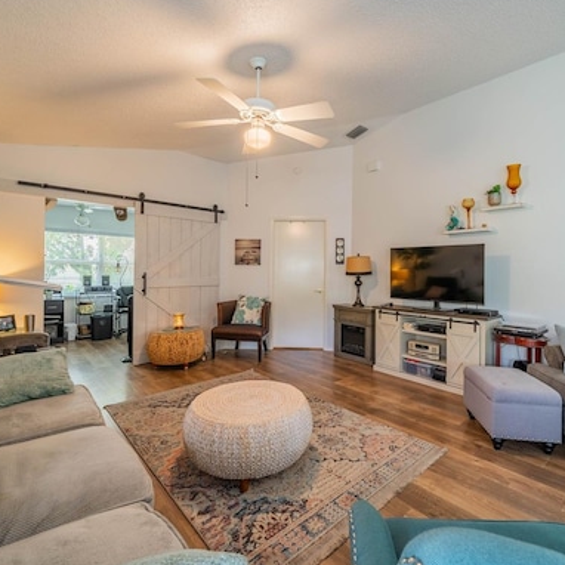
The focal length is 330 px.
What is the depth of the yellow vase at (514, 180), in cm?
334.2
